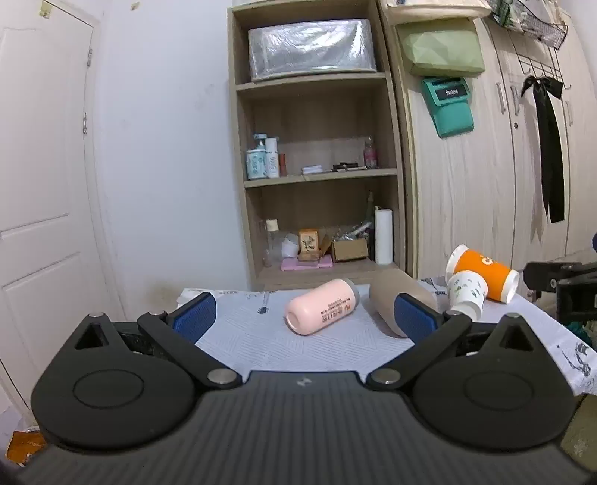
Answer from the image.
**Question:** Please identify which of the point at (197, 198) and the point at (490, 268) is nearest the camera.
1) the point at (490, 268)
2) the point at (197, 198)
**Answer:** 1

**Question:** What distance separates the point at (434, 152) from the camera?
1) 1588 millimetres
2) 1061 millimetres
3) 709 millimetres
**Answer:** 3

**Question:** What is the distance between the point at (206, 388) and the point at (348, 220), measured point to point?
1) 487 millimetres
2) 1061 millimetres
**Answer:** 2

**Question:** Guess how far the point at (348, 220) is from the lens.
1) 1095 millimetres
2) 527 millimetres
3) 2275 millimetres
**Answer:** 1

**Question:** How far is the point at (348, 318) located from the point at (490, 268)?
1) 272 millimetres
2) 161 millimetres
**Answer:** 1

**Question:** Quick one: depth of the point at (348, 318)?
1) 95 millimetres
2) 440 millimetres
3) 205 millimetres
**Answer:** 2

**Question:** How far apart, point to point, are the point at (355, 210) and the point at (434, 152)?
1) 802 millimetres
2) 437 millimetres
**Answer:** 2

